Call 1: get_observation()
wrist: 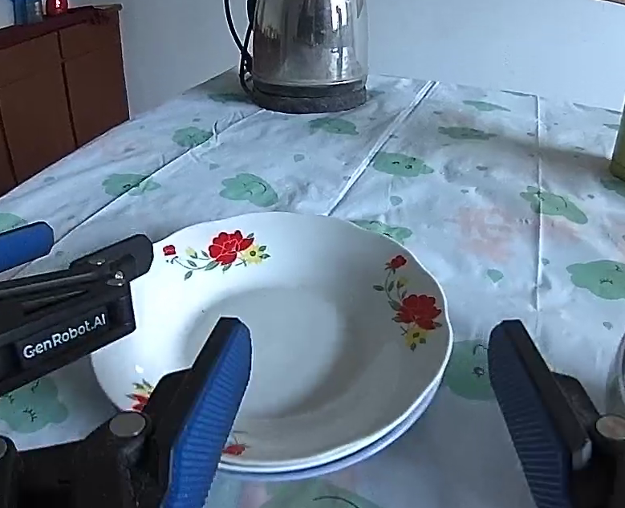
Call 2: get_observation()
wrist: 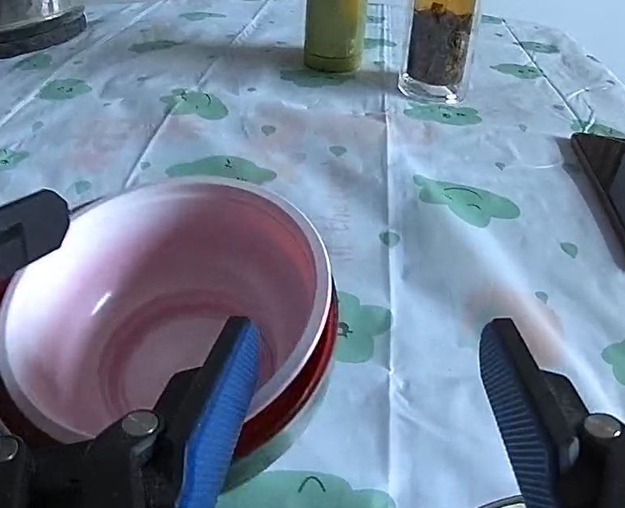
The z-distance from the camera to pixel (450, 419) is 0.19 meters.
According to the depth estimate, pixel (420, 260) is 0.26 meters from the camera.
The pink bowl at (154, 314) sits 0.20 meters from the camera.
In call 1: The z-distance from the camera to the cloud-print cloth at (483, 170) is 0.46 meters.
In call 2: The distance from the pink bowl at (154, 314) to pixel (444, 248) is 0.15 meters.
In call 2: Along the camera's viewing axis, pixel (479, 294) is 0.24 meters out.
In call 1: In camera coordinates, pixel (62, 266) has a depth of 0.34 meters.
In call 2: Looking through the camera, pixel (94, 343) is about 0.18 meters away.
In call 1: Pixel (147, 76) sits 2.31 meters from the camera.
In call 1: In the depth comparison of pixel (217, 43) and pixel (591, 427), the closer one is pixel (591, 427).
